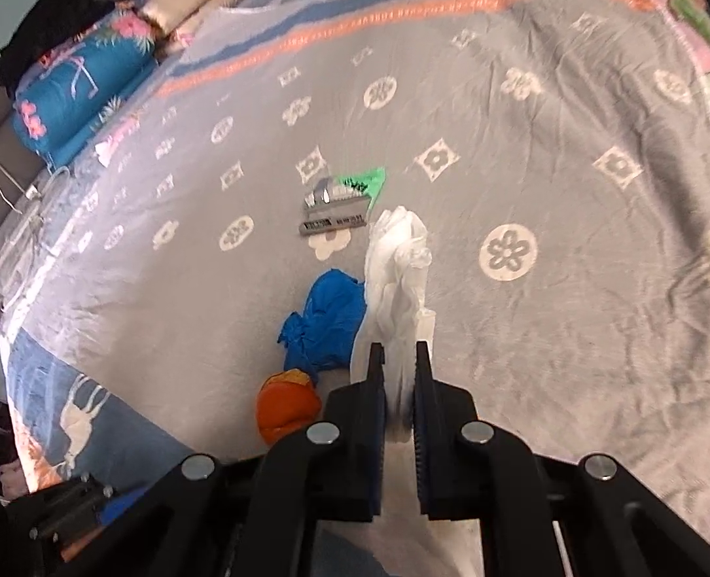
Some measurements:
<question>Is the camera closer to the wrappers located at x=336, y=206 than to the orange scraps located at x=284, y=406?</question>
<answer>no</answer>
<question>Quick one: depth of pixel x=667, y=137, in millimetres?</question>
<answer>225 millimetres</answer>
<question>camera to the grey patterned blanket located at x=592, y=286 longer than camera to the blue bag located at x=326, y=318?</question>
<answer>no</answer>
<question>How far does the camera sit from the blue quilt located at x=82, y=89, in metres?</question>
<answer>1.029 metres</answer>
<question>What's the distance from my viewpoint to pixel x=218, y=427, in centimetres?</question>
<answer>30.5 centimetres</answer>
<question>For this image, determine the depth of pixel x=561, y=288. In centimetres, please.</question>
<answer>24.0 centimetres</answer>
